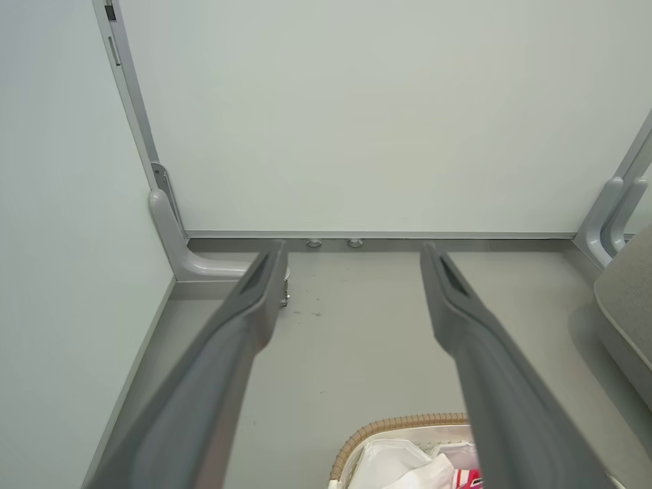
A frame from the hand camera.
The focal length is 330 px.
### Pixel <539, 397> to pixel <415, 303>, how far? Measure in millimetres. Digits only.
667

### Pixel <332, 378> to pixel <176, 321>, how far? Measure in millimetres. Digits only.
317

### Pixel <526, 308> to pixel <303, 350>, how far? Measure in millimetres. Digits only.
485

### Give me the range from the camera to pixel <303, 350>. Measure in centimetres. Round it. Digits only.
61

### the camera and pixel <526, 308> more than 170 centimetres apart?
No.

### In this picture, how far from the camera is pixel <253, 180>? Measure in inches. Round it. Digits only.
26

